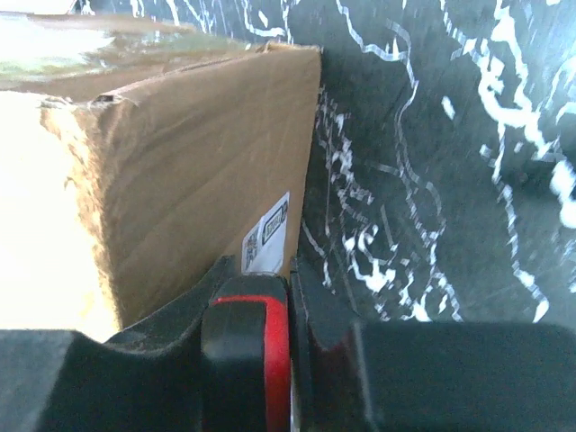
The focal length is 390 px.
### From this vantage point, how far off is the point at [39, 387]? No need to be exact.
approx. 0.03 m

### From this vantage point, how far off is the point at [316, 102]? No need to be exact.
approx. 0.25 m

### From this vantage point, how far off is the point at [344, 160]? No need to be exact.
approx. 0.25 m

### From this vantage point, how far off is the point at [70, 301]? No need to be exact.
approx. 0.11 m

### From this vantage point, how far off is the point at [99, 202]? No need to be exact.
approx. 0.10 m

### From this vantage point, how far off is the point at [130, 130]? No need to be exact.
approx. 0.10 m

